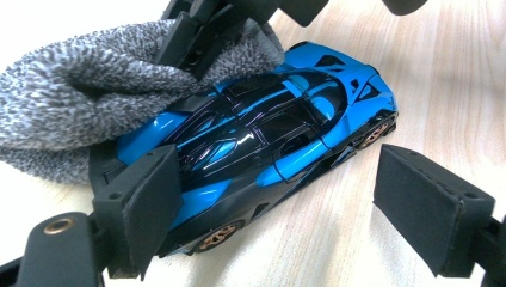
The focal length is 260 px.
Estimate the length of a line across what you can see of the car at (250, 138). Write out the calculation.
Actual size ≈ 6.3 cm
Edges: (216, 85), (289, 196)
Size in pixels = √((289 − 216)² + (196 − 85)²) = 133 px
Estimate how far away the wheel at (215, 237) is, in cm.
10.7
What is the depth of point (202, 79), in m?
0.127
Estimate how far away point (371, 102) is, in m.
0.130
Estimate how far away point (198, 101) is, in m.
0.124
